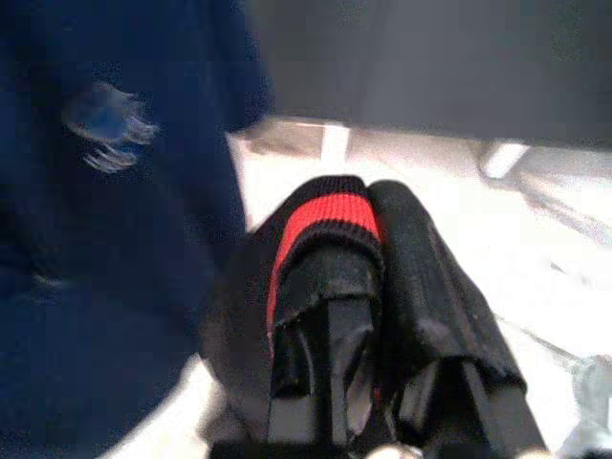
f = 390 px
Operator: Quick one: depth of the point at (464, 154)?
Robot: Close to 93.1 cm.
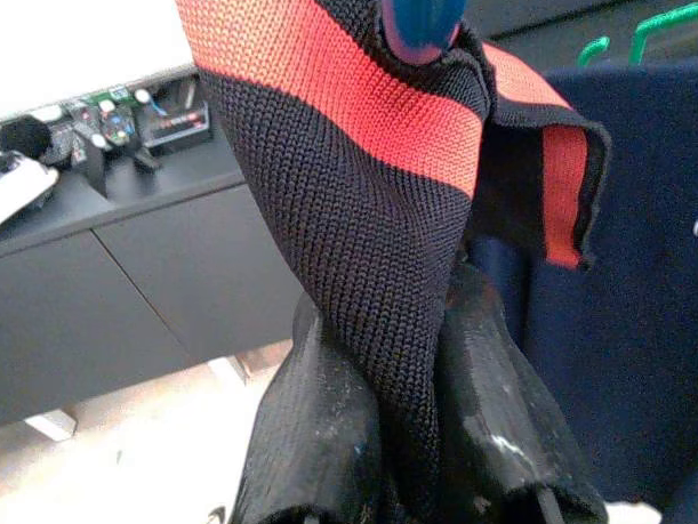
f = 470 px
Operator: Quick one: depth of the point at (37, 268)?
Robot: Close to 59.9 cm.
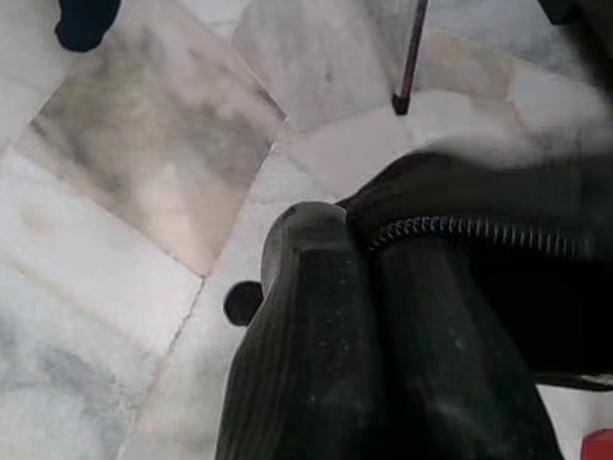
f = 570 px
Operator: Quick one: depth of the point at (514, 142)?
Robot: Close to 95.7 cm.
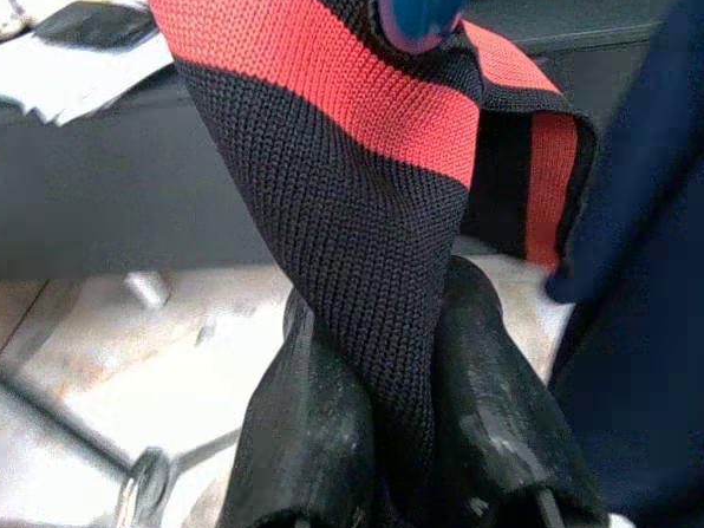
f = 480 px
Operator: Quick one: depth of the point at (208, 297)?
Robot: Close to 108.7 cm.
